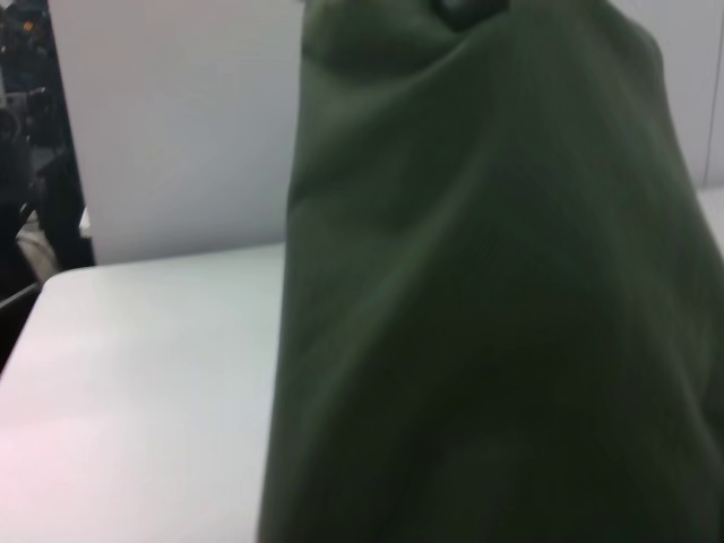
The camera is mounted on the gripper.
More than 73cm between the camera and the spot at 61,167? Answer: yep
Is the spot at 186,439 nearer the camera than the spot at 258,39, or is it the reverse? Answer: the spot at 186,439
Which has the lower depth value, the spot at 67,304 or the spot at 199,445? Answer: the spot at 199,445
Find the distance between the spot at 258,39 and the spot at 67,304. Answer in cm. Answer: 34.3cm
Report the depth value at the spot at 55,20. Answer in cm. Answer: 70.7cm
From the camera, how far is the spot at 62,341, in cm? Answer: 55.6cm
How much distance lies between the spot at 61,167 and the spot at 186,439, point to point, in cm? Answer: 154.2cm
